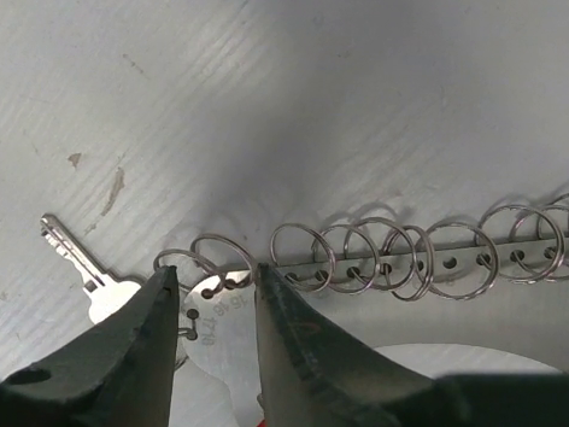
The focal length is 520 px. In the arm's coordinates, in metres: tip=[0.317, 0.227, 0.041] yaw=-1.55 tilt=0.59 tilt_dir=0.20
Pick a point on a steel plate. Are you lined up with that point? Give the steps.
Steel plate: pixel (220, 311)
Where the gripper would land: (226, 244)
Error right in the image ≈ -0.003 m
Error up in the image ≈ -0.025 m
Image right, in the arm's axes = (cos(yaw), sin(yaw)) = (cos(-1.55), sin(-1.55)) = (0.021, -1.000)
Image up, in the arm's axes = (-sin(yaw), cos(yaw)) = (1.000, 0.021)
Move = error right × image right + error up × image up = -0.003 × (0.021, -1.000) + (-0.025) × (1.000, 0.021) = (-0.025, 0.002) m
New position = tip + move = (0.317, 0.227) + (-0.025, 0.002) = (0.292, 0.229) m
Distance to move = √((-0.025)² + 0.002²) = 0.025 m
Lined up (within 0.02 m)? 0.025 ≥ 0.02, so no
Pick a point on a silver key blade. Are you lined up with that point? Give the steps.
Silver key blade: pixel (71, 252)
Where the gripper would land: (226, 244)
Error right in the image ≈ -0.054 m
Error up in the image ≈ -0.005 m
Image right, in the arm's axes = (cos(yaw), sin(yaw)) = (cos(-1.55), sin(-1.55)) = (0.021, -1.000)
Image up, in the arm's axes = (-sin(yaw), cos(yaw)) = (1.000, 0.021)
Move = error right × image right + error up × image up = -0.054 × (0.021, -1.000) + (-0.005) × (1.000, 0.021) = (-0.006, 0.054) m
New position = tip + move = (0.317, 0.227) + (-0.006, 0.054) = (0.311, 0.281) m
Distance to move = √((-0.006)² + 0.054²) = 0.054 m
Lined up (within 0.02 m)? 0.054 ≥ 0.02, so no
